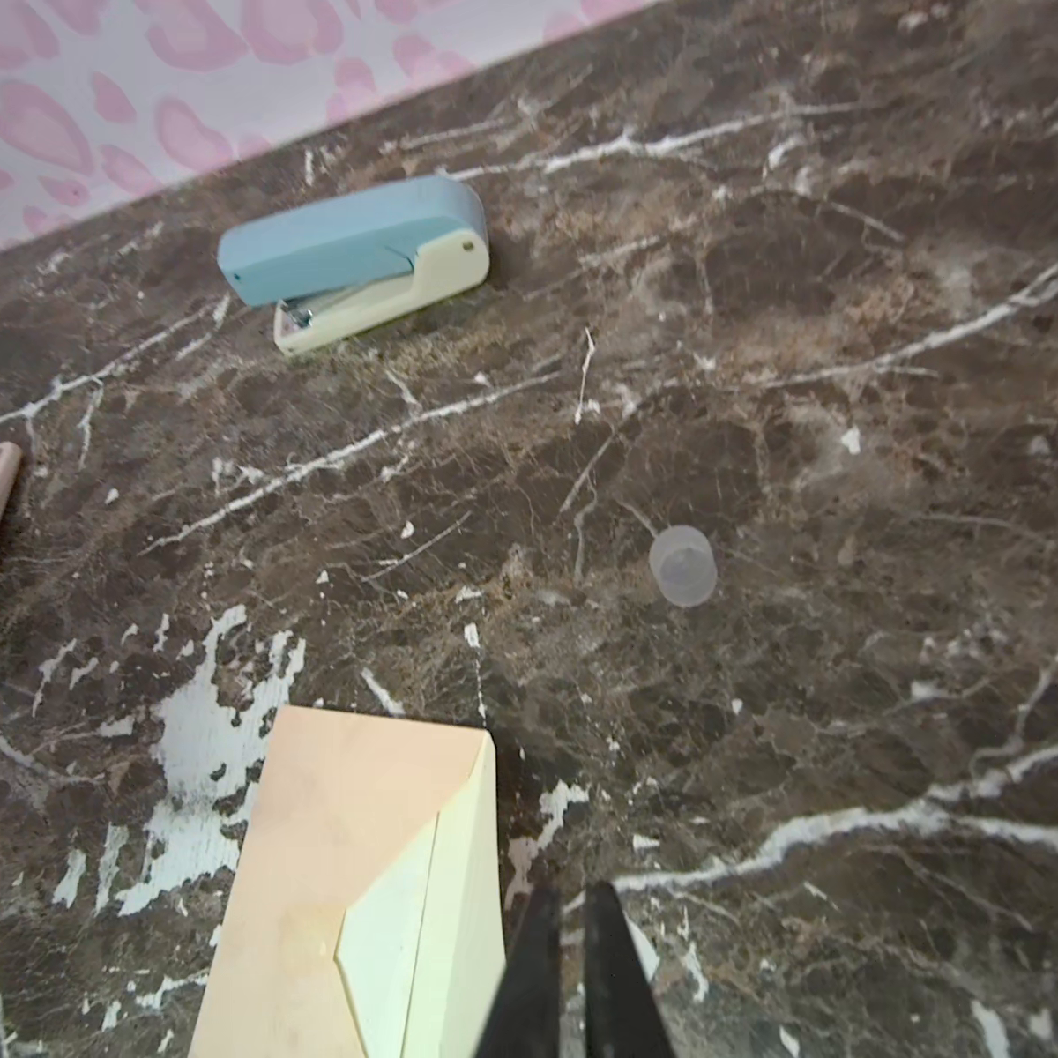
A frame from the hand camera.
the blue stapler located at x=352, y=258 max extent - 5.8 inches.
farther one between the envelope located at x=357, y=960 and the blue stapler located at x=352, y=258 - The blue stapler.
